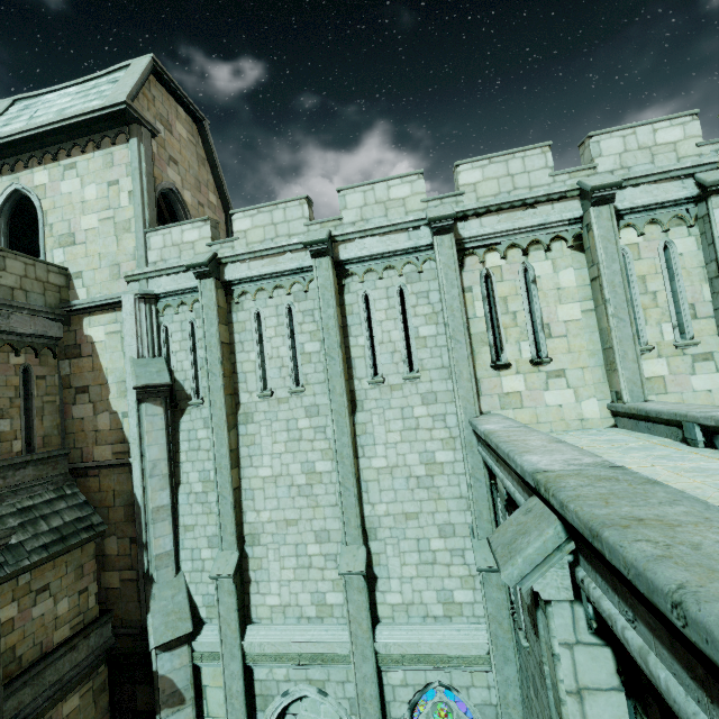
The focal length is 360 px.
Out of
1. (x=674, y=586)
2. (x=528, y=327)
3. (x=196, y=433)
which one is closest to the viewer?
(x=674, y=586)

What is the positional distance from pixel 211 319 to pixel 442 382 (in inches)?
258

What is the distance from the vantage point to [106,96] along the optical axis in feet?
37.3

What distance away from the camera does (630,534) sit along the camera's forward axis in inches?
80.4

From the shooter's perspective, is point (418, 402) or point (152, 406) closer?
point (418, 402)

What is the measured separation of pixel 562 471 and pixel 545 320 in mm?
6596

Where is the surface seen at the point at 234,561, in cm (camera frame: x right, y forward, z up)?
(-324, 930, -521)

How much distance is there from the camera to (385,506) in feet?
30.3

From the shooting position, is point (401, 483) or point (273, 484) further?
point (273, 484)

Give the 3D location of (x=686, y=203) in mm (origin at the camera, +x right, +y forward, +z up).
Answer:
(7771, 8531, 3692)

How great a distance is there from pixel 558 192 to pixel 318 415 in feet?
27.3

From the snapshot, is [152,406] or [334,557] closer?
[334,557]

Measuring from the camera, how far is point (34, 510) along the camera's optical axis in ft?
30.5

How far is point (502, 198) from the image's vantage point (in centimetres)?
902

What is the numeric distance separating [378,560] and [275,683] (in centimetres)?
414

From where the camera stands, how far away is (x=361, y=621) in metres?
8.56

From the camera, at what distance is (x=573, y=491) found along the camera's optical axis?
9.30ft

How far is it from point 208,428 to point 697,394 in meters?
12.4

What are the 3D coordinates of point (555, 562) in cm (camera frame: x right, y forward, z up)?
(167, 306, -173)

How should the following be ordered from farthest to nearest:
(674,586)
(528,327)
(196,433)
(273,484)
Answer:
(196,433) > (273,484) > (528,327) > (674,586)

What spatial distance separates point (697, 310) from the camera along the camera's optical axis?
8.46m

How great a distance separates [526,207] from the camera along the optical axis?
9.05 meters

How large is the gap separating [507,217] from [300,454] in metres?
8.23
